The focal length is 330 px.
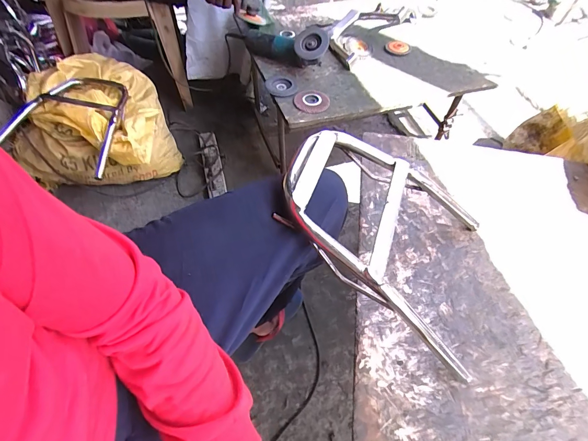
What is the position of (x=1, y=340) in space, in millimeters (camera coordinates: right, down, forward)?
(-154, 63, 174)

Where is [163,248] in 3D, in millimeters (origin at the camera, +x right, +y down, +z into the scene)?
(-168, 36, 423)

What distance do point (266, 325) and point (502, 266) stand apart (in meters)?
0.572

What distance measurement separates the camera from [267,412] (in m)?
0.808

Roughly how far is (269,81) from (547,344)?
0.856 m

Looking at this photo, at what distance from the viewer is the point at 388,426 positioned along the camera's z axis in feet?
1.501

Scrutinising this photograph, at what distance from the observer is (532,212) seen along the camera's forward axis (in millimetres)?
689

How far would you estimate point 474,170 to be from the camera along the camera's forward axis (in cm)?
75.6

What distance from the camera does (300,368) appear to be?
87.1cm

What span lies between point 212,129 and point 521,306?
1.310 meters

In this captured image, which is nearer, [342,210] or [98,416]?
[98,416]

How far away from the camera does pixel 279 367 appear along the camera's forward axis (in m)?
0.870

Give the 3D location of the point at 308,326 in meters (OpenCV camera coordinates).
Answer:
(0.042, 0.302, 0.940)

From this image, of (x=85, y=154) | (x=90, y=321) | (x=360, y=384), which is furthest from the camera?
(x=85, y=154)

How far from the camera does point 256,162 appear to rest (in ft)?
4.196

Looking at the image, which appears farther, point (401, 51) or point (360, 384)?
point (401, 51)

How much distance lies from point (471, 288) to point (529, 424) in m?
0.205

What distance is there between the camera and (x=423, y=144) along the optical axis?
0.780 meters

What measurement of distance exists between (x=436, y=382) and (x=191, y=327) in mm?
385

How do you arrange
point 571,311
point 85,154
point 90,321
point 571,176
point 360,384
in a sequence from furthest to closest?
point 85,154 > point 571,176 > point 571,311 > point 360,384 > point 90,321

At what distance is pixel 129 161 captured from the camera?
0.972 m

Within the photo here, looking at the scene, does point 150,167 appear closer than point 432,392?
No

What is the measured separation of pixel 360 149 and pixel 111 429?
46.8 centimetres
